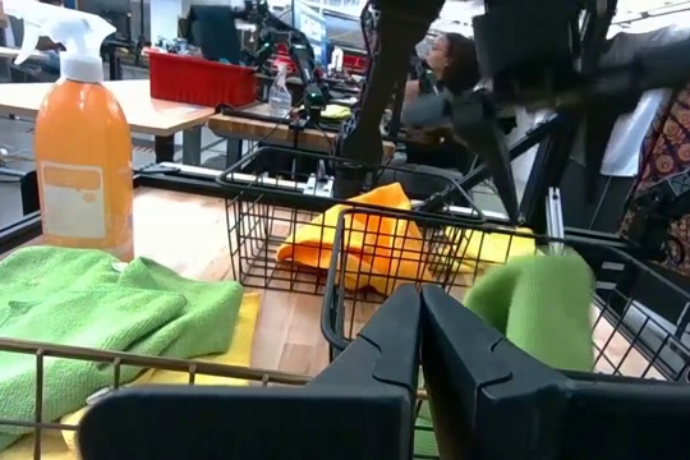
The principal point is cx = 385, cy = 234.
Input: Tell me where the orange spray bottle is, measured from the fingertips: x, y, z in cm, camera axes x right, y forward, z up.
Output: -30.0, 28.2, 12.1
